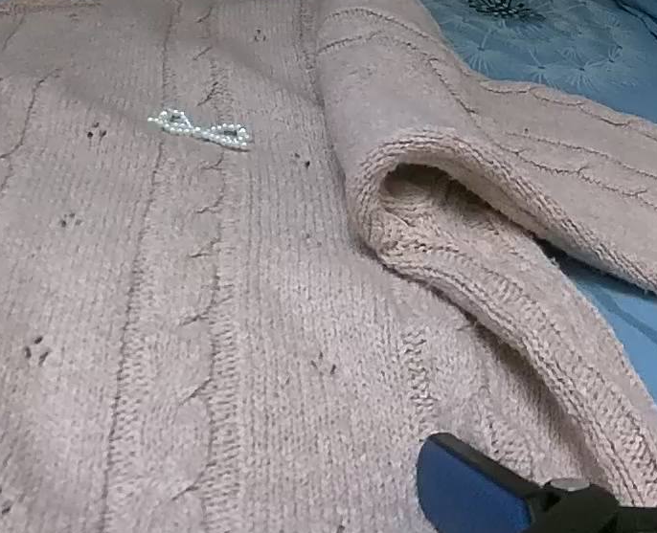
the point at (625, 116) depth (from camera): 289mm.
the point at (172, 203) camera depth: 202mm.
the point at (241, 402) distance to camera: 147mm.
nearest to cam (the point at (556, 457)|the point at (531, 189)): The point at (556, 457).
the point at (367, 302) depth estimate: 177mm.
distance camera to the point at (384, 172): 192mm.
